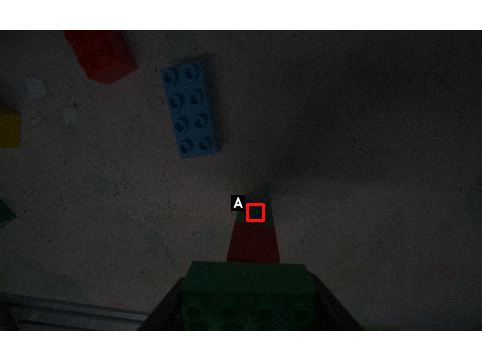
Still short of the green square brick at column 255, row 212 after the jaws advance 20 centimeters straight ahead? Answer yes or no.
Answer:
No.
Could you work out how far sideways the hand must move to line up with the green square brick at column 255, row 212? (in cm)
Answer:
It comes to 1.0 centimeters to the right.
